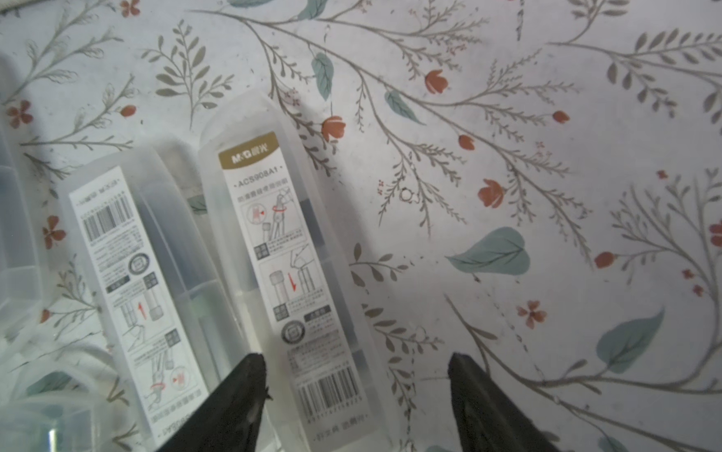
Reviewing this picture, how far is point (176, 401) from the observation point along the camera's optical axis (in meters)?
0.105

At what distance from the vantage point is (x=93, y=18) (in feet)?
0.465

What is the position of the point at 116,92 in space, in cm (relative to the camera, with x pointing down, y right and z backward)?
(-6.4, -12.5, -13.7)

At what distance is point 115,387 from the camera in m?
0.123

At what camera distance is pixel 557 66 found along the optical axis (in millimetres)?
129

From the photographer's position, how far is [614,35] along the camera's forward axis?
13.0cm

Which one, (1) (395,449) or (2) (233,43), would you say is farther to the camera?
(2) (233,43)

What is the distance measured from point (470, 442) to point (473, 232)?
0.071 m

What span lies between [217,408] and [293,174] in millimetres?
75

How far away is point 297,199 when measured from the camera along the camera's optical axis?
0.111m

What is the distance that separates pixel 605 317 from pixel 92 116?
0.254m

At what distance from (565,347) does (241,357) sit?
134mm

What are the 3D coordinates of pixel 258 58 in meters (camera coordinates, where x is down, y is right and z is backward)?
(-0.079, -0.052, -0.136)

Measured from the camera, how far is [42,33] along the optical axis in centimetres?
14.2

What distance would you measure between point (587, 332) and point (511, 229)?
49 millimetres

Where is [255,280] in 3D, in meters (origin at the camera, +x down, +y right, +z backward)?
(0.020, -0.042, -0.110)

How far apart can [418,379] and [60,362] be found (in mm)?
159

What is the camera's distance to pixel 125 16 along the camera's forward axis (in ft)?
0.463

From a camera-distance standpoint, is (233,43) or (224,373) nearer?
(224,373)

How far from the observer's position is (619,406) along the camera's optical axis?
11.4 centimetres

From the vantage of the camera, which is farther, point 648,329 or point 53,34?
point 53,34
